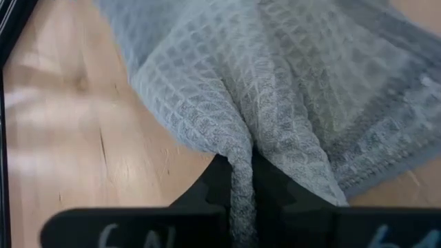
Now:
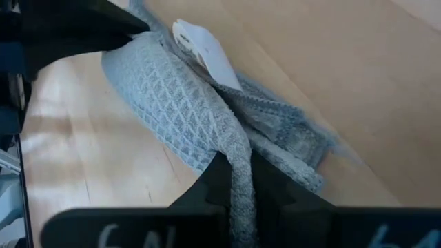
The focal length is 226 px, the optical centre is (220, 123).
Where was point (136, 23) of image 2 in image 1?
out of view
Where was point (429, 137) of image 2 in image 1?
out of view
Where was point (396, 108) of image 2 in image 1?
out of view
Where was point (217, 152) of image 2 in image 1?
on the gripper
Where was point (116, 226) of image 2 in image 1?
on the gripper
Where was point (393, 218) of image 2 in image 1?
on the gripper
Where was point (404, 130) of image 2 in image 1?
out of view
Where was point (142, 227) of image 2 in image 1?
on the gripper
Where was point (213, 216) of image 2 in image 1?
on the gripper
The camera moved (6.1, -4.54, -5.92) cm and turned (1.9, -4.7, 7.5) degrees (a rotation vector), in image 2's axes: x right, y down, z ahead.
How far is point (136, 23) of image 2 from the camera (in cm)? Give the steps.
Same point in image 1: out of view, so can't triangulate
Estimated depth ≈ 18.4 cm
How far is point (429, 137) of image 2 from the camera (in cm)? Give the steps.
Same point in image 1: out of view, so can't triangulate
Estimated depth ≈ 7.7 cm
